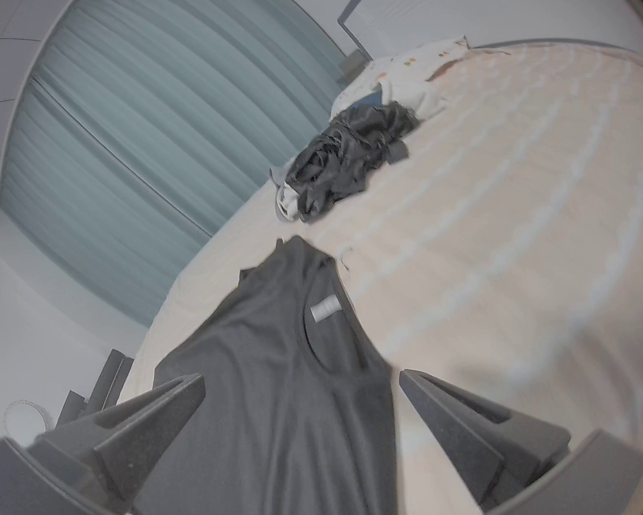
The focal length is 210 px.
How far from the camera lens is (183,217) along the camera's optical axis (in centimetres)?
153.2

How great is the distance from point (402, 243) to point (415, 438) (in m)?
0.187

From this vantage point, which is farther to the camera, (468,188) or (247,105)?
(247,105)

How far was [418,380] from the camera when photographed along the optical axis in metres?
0.078

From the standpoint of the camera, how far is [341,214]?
36.8 cm

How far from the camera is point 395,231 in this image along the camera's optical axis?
10.06 inches

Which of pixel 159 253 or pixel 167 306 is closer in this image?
pixel 167 306

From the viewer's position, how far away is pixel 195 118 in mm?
1194

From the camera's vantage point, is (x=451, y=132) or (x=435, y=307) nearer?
(x=435, y=307)

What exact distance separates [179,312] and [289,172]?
0.701 meters

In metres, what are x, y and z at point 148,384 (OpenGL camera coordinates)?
(-0.551, -0.408, -0.484)

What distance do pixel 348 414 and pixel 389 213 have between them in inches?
9.47

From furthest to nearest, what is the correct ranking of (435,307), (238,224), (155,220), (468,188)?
1. (155,220)
2. (238,224)
3. (468,188)
4. (435,307)

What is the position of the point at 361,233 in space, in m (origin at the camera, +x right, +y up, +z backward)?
(0.056, 0.033, -0.297)

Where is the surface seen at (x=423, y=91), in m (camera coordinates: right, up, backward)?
(0.211, 0.330, -0.352)

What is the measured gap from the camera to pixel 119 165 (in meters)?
1.166

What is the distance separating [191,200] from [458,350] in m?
1.836

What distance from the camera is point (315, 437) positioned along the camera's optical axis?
14.4 cm

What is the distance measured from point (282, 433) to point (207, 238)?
1812 millimetres

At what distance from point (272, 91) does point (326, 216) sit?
4.602 feet

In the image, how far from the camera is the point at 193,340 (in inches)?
16.71

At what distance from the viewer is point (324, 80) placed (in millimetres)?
1282

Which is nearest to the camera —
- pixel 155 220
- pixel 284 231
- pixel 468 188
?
pixel 468 188
